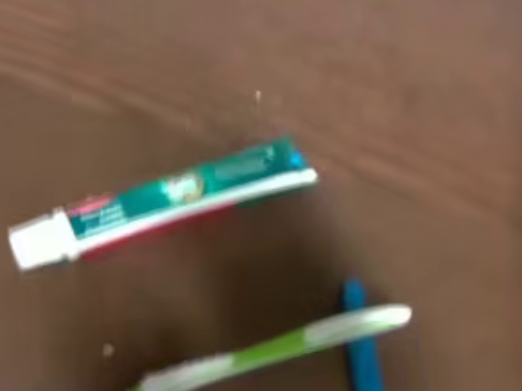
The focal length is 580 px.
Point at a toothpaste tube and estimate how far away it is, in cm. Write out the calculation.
Pixel: (268, 169)
Opposite edges: (14, 250), (304, 158)
Size in the image = √((304 - 14)² + (250 - 158)²) = 304 px
Real size ≈ 14.4 cm
Depth = focal length × real size / size in the image = 580 × 14.4 / 304 = 27.5 cm
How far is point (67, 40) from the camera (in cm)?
31.8
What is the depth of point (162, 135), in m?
0.303
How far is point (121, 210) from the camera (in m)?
0.255
